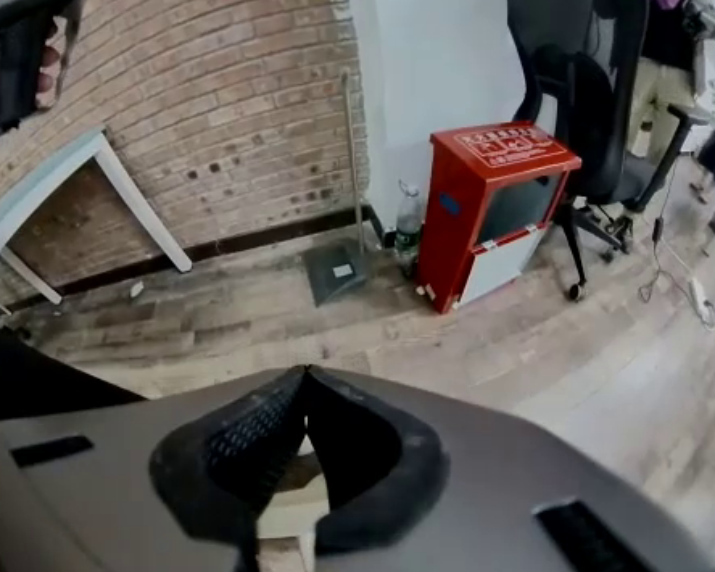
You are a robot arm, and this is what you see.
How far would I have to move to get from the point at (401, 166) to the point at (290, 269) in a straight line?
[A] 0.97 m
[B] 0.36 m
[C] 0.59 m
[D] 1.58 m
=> C
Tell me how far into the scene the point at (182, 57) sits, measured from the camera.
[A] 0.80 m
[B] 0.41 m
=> B
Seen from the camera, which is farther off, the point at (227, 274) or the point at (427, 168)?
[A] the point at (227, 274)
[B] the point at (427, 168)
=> A
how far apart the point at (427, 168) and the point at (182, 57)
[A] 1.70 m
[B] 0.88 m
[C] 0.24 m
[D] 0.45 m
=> B
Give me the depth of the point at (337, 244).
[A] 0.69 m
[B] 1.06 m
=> B
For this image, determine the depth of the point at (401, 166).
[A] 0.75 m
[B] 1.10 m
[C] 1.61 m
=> A
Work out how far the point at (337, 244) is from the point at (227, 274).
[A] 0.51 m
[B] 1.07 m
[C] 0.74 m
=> A
